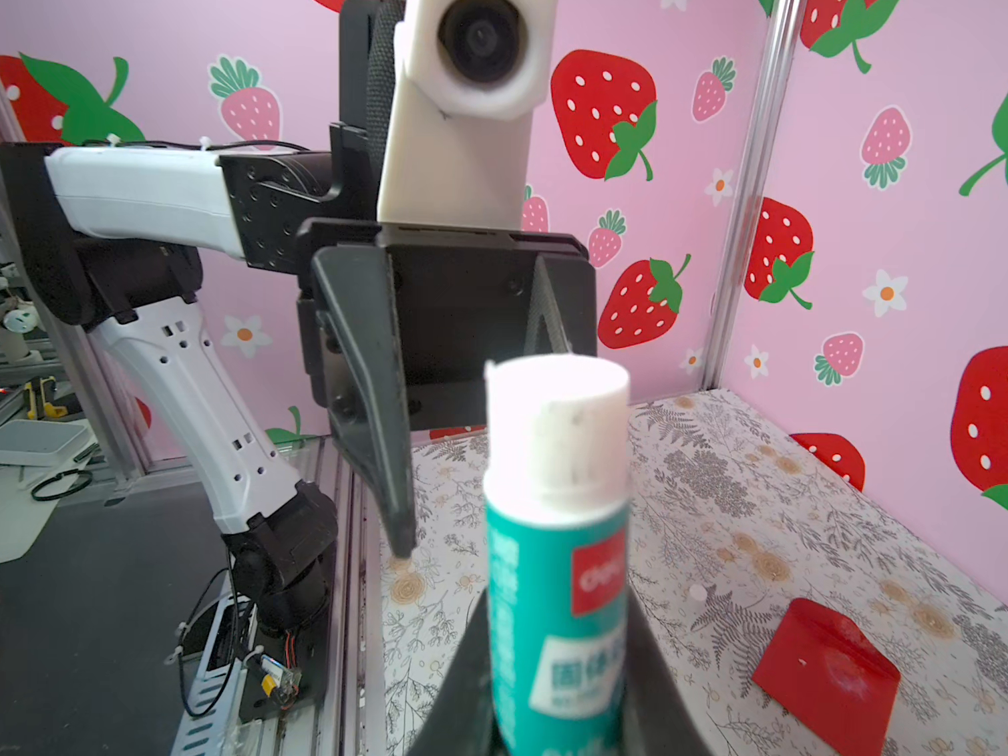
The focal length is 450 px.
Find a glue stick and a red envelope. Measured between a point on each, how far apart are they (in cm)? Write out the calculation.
Glue stick: at (537, 690), depth: about 6.0 cm
Red envelope: at (822, 670), depth: about 44.8 cm
Gap across the image: about 36.7 cm
Depth gap = 44.8 - 6.0 = 38.8 cm
Straight-line distance = sqrt(gap across the image^2 + depth gap^2) = sqrt(36.7^2 + 38.8^2) = 53.4 cm
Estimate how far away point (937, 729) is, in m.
0.408
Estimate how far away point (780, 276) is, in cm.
77.7
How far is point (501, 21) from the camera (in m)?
0.111
